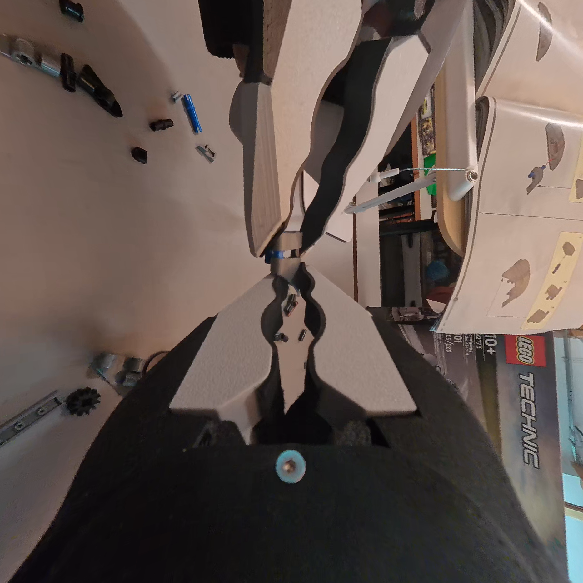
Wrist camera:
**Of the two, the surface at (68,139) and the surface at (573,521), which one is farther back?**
The surface at (573,521)

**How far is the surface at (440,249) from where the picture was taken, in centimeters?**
123.1cm

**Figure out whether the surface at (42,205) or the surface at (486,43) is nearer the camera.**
The surface at (42,205)

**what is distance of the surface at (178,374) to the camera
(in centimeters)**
7.2cm

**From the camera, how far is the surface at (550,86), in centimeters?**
25.1cm

